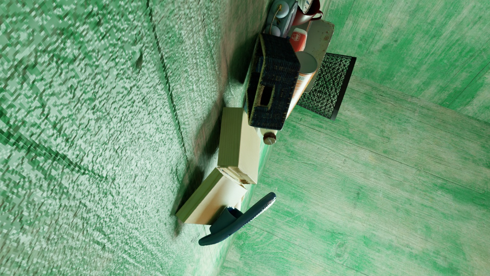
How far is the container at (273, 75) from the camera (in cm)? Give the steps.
Edge pixels: (281, 37), (262, 128)
True size ≈ 19.3 cm
Size in pixels = √((281 − 262)² + (128 − 37)²) = 93 px
Focal length ≈ 350 px
Distance from the camera = focal length × true size / size in pixels = 350 × 19.3 / 93 = 72.6 cm
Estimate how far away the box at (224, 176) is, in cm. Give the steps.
Edge pixels: (244, 109), (193, 224)
True size ≈ 28.5 cm
Size in pixels = √((244 − 193)² + (224 − 109)²) = 126 px
Distance from the camera = focal length × true size / size in pixels = 350 × 28.5 / 126 = 79.2 cm
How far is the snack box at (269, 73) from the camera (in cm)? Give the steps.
Edge pixels: (281, 37), (263, 124)
True size ≈ 23.1 cm
Size in pixels = √((281 − 263)² + (124 − 37)²) = 89 px
Distance from the camera = focal length × true size / size in pixels = 350 × 23.1 / 89 = 90.8 cm
